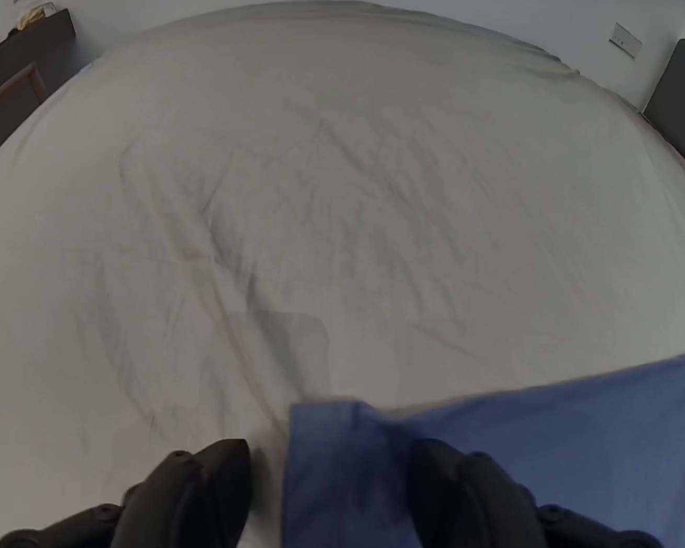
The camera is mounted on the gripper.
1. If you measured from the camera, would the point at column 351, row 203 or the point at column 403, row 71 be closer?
The point at column 351, row 203 is closest.
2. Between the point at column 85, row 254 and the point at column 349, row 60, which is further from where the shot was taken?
The point at column 349, row 60 is more distant.
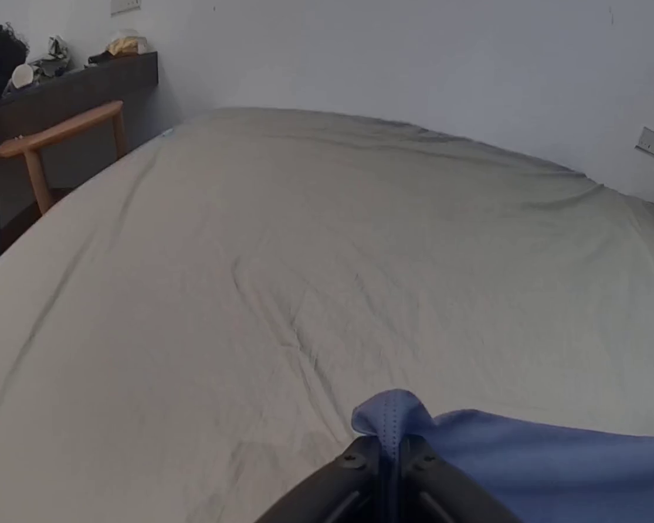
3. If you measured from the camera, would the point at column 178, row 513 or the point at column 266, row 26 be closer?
The point at column 178, row 513 is closest.
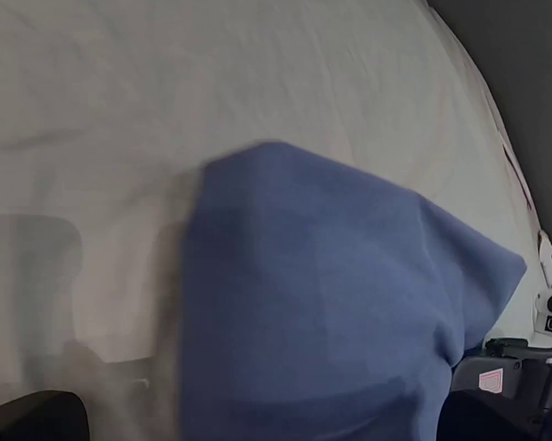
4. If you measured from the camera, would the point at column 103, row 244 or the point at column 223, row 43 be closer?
The point at column 103, row 244 is closest.
